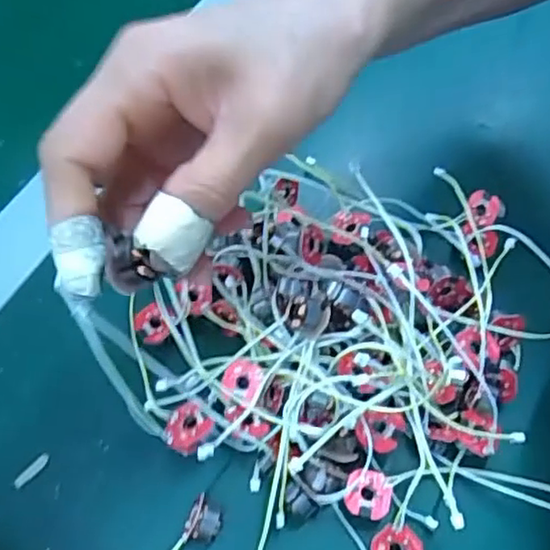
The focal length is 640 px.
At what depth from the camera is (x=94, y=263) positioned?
179mm

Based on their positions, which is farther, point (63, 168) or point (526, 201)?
point (526, 201)

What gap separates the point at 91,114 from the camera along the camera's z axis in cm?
17.7

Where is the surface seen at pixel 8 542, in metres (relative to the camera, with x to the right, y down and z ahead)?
(-0.116, 0.116, 0.272)

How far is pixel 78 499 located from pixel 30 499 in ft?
0.072

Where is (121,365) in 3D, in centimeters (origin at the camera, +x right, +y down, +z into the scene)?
(-7.1, 4.2, 29.2)

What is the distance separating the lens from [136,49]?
0.588 feet

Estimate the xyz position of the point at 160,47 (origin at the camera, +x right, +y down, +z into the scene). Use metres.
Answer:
(-0.033, -0.064, 0.181)

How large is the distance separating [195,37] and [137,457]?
0.618 feet

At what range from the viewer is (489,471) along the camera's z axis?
29.7 cm

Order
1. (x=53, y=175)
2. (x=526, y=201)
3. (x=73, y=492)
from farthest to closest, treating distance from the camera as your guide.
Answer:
1. (x=526, y=201)
2. (x=73, y=492)
3. (x=53, y=175)

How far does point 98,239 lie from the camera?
183mm

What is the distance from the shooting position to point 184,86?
0.604 ft

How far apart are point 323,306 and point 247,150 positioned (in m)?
0.117

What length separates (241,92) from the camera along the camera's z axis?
0.186 m

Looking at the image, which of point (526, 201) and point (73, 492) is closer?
point (73, 492)

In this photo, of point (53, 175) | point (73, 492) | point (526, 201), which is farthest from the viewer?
point (526, 201)

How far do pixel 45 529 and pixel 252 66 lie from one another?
0.215 meters

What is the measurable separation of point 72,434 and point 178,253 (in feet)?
0.477

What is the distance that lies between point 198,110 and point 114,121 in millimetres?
26

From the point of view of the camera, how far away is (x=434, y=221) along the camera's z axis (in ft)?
1.143

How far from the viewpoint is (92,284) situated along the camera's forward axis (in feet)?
0.590

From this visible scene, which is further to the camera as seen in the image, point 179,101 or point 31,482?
point 31,482
